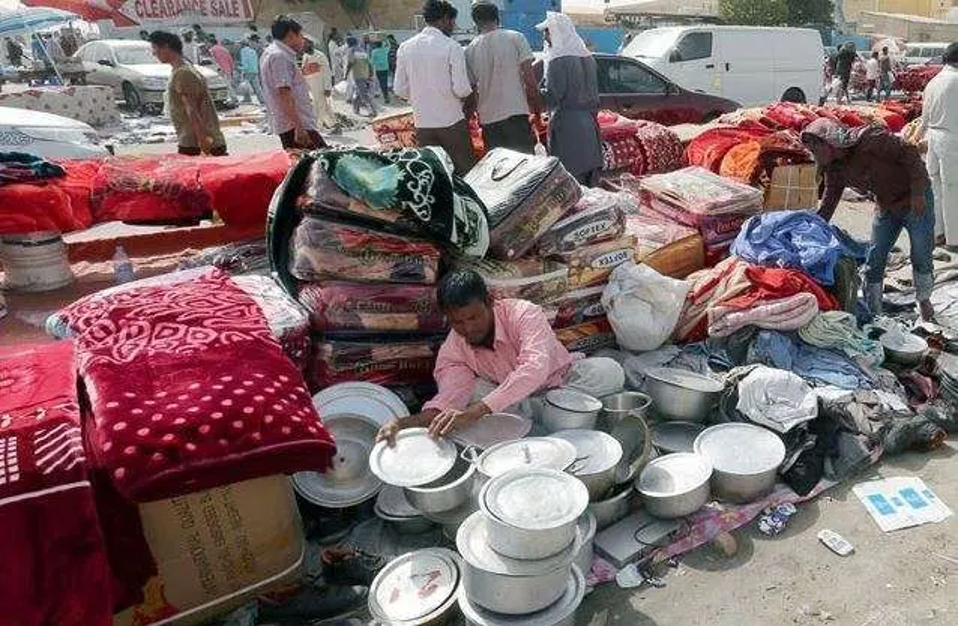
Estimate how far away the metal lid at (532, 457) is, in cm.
244.5
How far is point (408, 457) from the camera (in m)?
2.510
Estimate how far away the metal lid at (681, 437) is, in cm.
313.5
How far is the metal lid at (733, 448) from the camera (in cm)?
287.5
